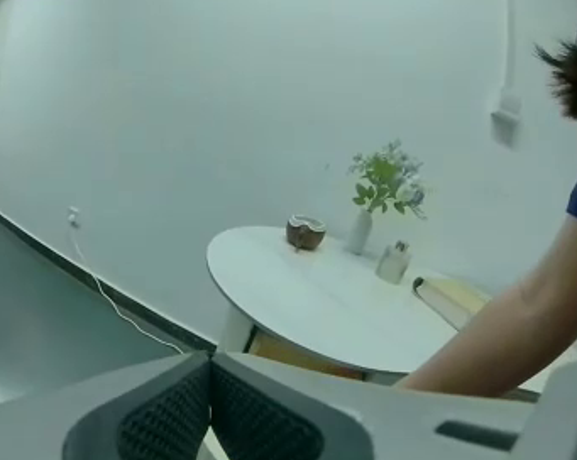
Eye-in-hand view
(1) is point (259, 295) behind point (324, 66) depth-wise
Answer yes or no.
Solution: No
(2) depth from camera for point (229, 327)
Use m.
Solution: 0.532 metres
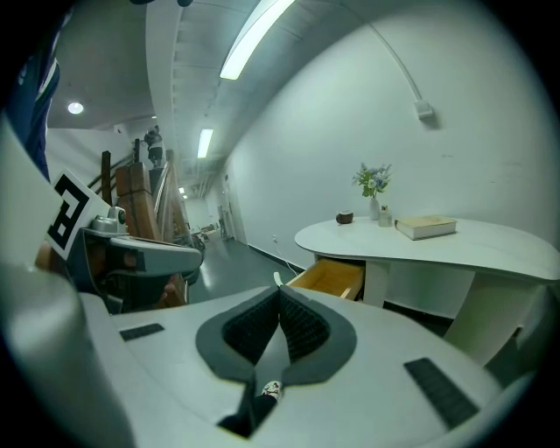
(3) is point (402, 237) behind point (276, 196) depth-wise
Answer yes or no.
Solution: No
(4) depth from camera for point (300, 245)
Use m.
Solution: 0.550 metres
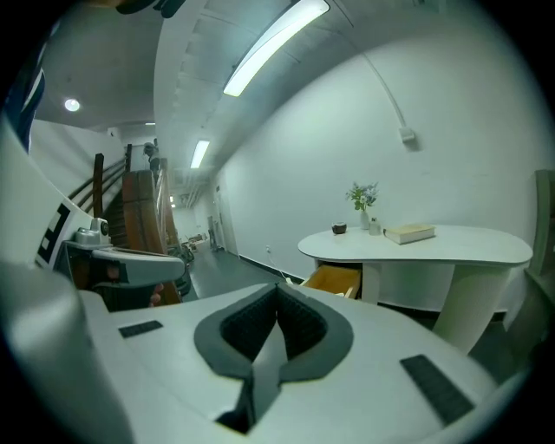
(5) is point (301, 114) behind point (243, 192) depth-wise
Answer yes or no.
Solution: No
(6) depth from camera for point (163, 149)
Use m.
Solution: 1.887 metres
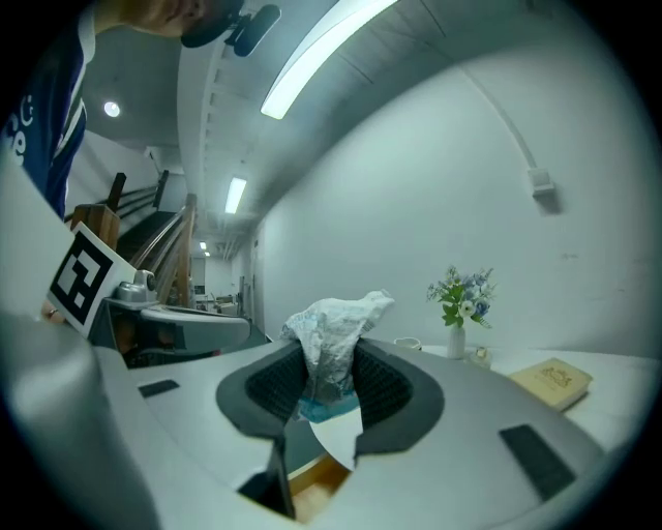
(7) is point (261, 198) behind point (357, 347) depth-wise
Answer yes or no.
Solution: Yes
(8) depth from camera for point (439, 144)
Use m.
Solution: 0.551 metres
